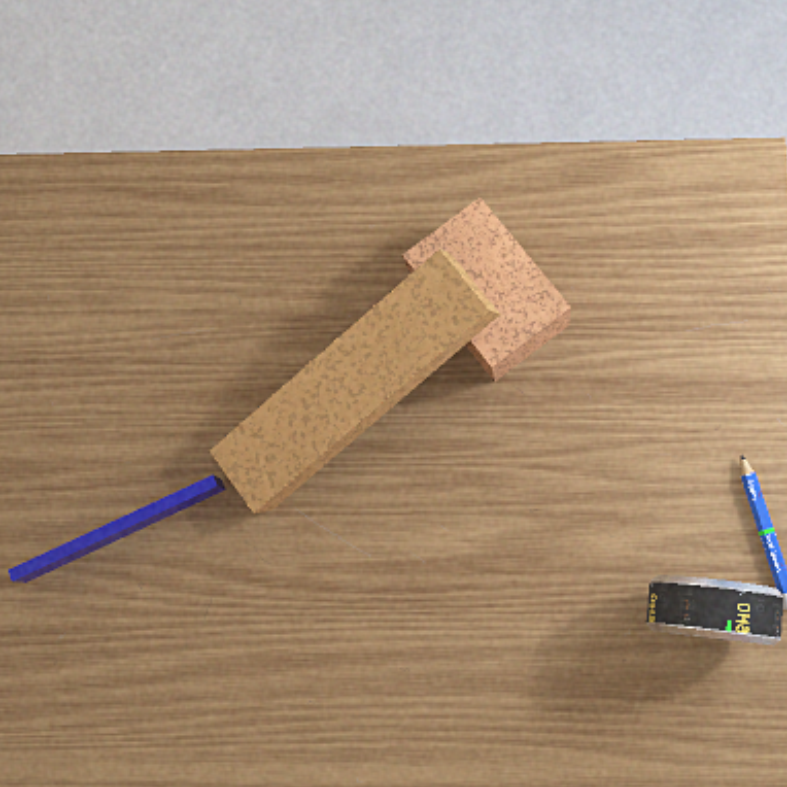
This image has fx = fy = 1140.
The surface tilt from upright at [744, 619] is 72°.
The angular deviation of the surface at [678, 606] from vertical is 51°.
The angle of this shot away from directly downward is 14°.
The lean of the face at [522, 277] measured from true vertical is 90°.
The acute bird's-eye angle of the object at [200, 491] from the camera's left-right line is 24°.
